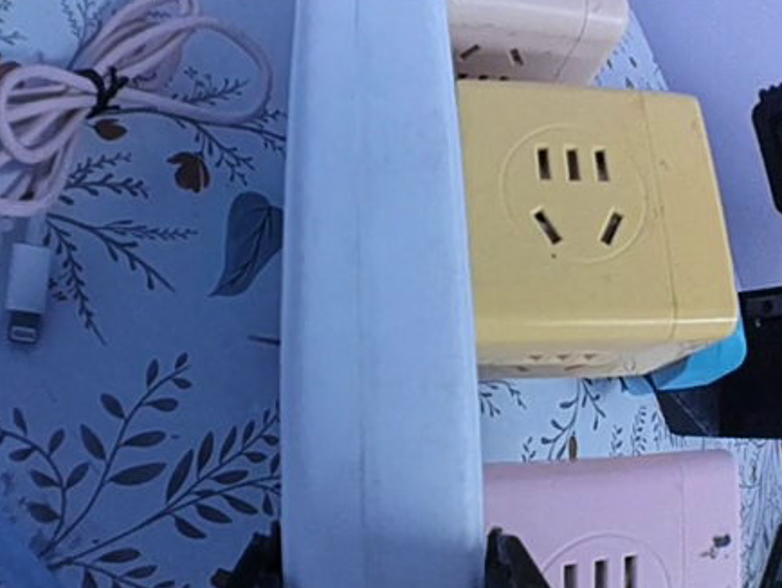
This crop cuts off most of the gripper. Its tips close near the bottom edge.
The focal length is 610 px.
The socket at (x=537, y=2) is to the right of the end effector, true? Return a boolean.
true
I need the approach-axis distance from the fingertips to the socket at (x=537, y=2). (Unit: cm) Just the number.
9.7
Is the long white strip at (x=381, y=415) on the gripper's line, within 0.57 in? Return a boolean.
false
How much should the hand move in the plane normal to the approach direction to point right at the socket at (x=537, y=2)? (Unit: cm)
3.8 right / 8.3 up
